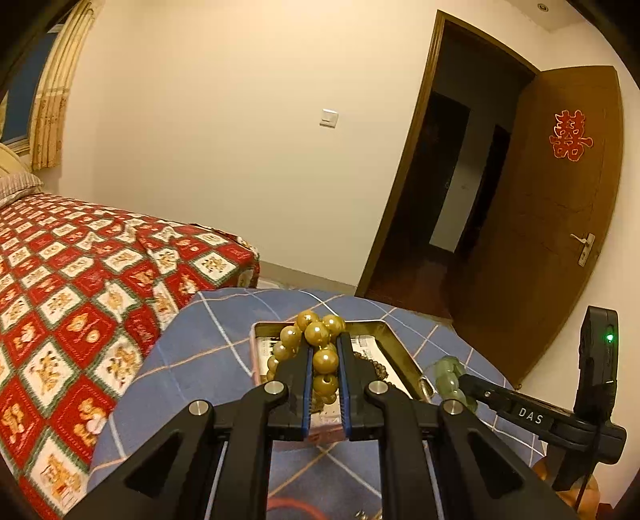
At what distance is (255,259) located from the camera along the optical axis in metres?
0.613

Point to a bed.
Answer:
(99, 280)

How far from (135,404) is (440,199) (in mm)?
3352

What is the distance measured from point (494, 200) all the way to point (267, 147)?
158.0 centimetres

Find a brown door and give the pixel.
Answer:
(560, 208)

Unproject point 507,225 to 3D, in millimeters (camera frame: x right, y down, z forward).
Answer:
(1191, -324, 1233)

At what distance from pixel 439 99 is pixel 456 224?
5.559 feet

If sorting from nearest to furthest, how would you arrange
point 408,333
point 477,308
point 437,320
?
point 408,333 < point 477,308 < point 437,320

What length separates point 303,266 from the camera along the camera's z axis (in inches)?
61.84

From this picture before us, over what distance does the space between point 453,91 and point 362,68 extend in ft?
7.083

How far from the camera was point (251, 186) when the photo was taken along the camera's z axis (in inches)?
53.00

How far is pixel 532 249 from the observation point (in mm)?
969

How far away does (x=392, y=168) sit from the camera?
125.3 cm

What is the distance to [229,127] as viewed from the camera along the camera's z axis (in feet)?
3.895

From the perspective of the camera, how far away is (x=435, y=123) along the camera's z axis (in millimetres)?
2382

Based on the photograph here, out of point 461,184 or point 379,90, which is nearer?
point 379,90

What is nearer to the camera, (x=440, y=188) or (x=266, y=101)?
(x=266, y=101)

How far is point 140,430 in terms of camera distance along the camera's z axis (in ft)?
0.503

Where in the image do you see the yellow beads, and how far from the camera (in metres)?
[320, 351], 0.103 metres

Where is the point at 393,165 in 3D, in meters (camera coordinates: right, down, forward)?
(0.400, -0.616, 1.244)
